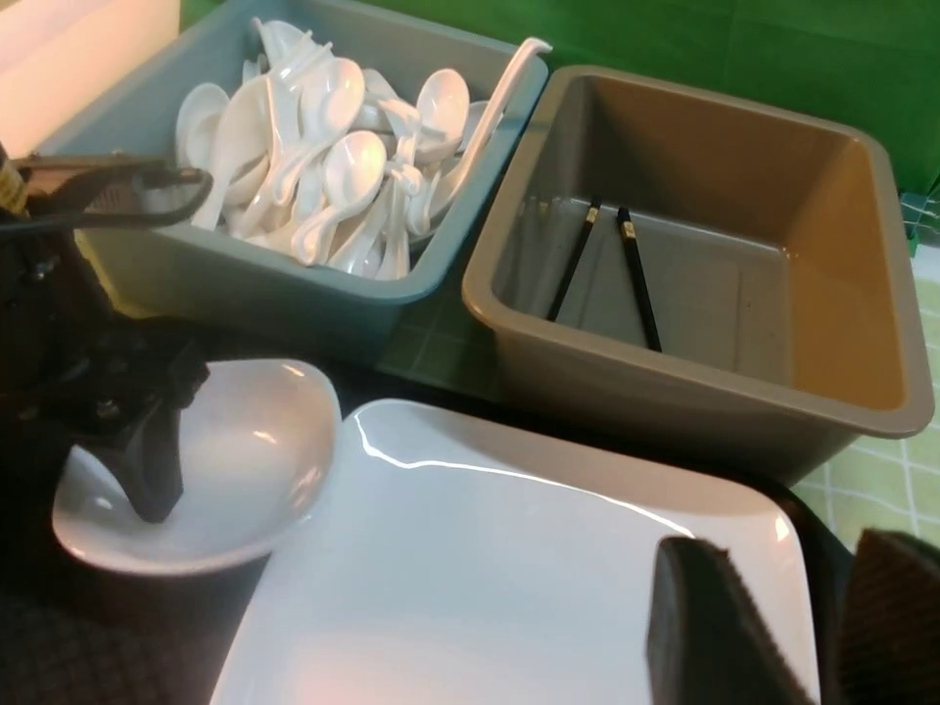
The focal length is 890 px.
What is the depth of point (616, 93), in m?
0.611
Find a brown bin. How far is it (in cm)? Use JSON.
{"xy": [856, 236], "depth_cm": 55.8}
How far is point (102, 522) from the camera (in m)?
0.389
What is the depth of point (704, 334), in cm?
57.9
